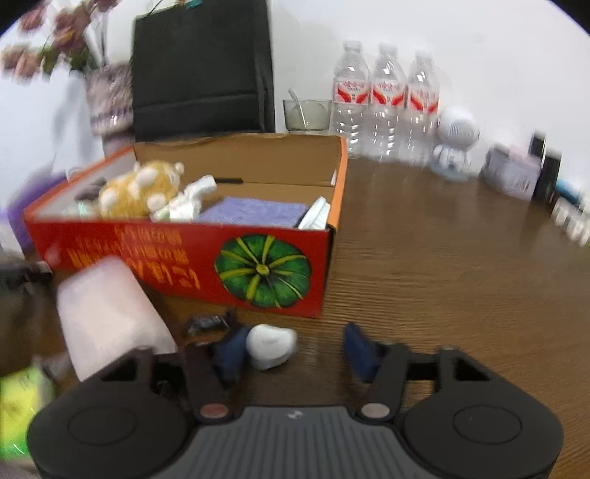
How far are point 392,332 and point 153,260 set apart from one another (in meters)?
0.169

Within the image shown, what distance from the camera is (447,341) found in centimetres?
16.2

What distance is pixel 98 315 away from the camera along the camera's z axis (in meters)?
0.130

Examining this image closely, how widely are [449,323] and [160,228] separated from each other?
204 millimetres

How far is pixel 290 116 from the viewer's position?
16.94 inches

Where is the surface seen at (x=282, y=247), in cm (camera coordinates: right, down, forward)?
(-0.7, -1.0, 14.4)

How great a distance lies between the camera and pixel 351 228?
0.271 meters

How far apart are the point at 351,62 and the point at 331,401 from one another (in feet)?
1.579

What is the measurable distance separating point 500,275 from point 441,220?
103 millimetres

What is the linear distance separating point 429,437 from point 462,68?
0.583 meters

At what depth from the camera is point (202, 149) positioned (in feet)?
1.125

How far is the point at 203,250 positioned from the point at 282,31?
1.550ft

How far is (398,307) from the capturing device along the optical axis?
0.189 m

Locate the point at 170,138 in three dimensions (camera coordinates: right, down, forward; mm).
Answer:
(-224, -227, 417)

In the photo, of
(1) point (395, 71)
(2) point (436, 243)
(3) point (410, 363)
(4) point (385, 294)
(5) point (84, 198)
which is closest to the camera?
(3) point (410, 363)

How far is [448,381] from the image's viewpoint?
6.4 centimetres

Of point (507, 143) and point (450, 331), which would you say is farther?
point (507, 143)

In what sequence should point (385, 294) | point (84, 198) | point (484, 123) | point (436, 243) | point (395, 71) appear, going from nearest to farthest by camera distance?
1. point (385, 294)
2. point (436, 243)
3. point (84, 198)
4. point (395, 71)
5. point (484, 123)

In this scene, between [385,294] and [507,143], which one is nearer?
[385,294]

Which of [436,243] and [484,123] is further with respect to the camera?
[484,123]

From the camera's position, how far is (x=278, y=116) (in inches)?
18.77

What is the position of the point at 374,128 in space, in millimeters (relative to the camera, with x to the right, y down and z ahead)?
(138, -242, 426)

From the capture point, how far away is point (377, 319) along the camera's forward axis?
0.594 feet
